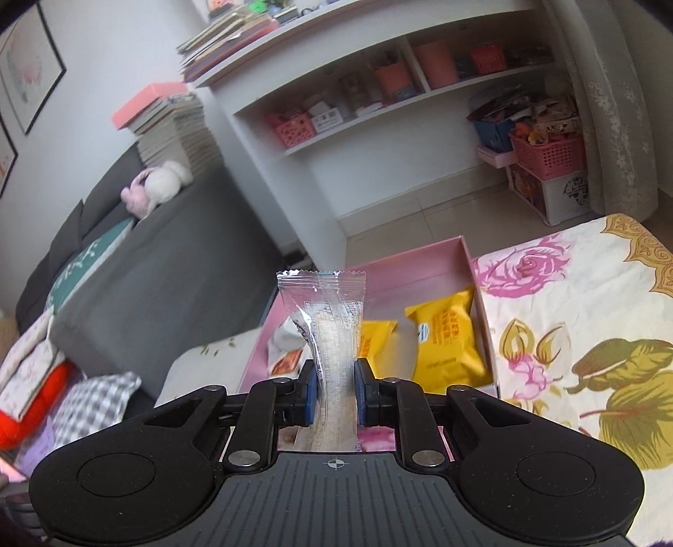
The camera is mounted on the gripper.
1. Give the depth of the grey sofa at column 168, row 286 relative to the camera. (Unit: centimetres) Leave out the unit.
66.3
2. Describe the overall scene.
A black gripper holds a clear packet in front of an open pink box containing yellow packets, on a table with a floral cover. Behind it are a grey sofa with cushions and a soft toy, stacks of books or papers, and white shelving holding baskets and other items. The view is tilted, and framed pictures hang on the wall at the left.
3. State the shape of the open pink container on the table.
rectangular
4. I need to know which of the point at column 589, row 303 and the surface at column 100, row 165 is farther from the camera.
surface at column 100, row 165
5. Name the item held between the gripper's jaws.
a clear plastic packet with white contents
